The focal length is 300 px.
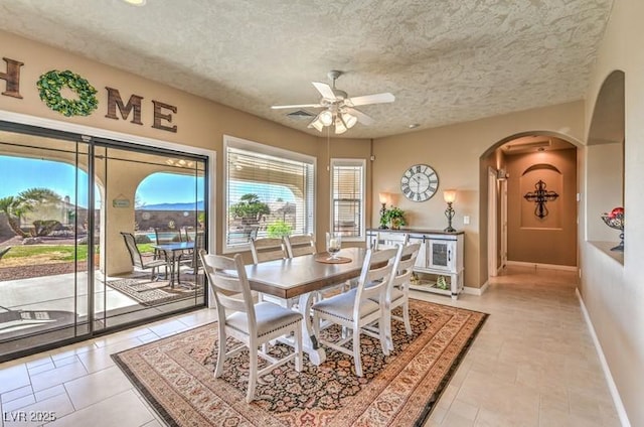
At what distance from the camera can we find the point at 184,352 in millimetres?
2775

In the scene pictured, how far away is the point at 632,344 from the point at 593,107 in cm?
246

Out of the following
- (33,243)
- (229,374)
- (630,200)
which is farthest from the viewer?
(33,243)

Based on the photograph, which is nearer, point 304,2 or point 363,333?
point 304,2

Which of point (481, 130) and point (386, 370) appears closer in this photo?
point (386, 370)

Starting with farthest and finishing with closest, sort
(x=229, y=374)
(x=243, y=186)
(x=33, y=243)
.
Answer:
(x=243, y=186) > (x=33, y=243) > (x=229, y=374)

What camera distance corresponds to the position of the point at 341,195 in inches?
237

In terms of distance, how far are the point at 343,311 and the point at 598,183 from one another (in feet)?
11.6

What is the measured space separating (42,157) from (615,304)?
5054 mm

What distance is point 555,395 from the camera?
2186 mm

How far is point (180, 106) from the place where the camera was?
3.75 m

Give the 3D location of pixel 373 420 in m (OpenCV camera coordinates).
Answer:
(0.33, 1.33, 1.91)

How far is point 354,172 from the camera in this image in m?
6.05

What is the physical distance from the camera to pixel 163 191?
12.4 ft

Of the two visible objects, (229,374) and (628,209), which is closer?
(628,209)

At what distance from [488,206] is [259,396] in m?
5.17

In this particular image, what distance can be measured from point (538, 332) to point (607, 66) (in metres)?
2.66

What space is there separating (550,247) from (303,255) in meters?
6.33

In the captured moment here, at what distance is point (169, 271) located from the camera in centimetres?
396

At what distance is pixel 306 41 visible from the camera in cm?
264

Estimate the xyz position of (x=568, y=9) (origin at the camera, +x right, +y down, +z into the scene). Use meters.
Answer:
(1.82, -1.51, 2.20)

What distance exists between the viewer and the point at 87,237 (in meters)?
3.14

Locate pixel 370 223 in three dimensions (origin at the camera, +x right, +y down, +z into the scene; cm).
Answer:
(100, 19, 605)
